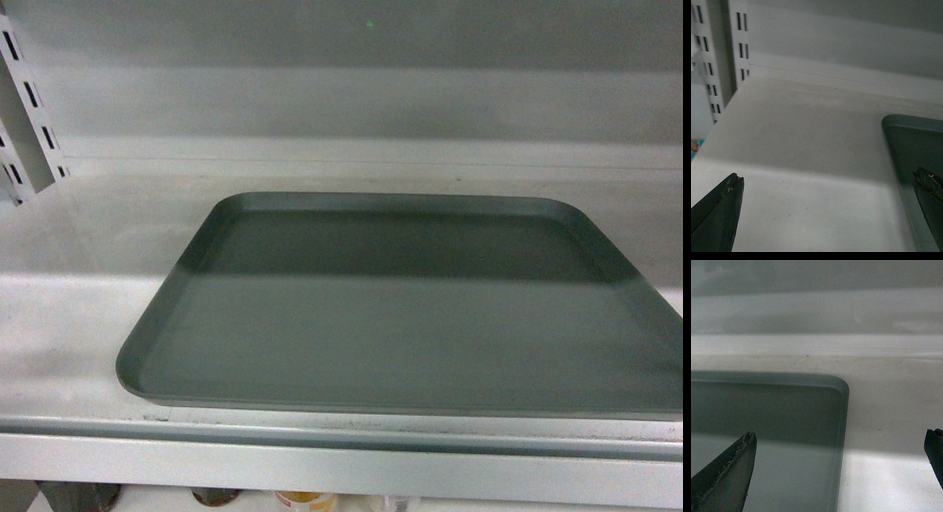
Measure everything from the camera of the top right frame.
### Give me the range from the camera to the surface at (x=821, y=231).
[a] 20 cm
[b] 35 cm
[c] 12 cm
[a] 20 cm

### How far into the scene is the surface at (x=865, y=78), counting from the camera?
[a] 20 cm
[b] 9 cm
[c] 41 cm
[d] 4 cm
[c] 41 cm

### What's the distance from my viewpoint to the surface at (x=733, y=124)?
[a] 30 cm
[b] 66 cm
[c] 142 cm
[a] 30 cm

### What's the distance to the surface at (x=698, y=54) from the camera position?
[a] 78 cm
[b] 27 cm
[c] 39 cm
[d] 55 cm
[c] 39 cm

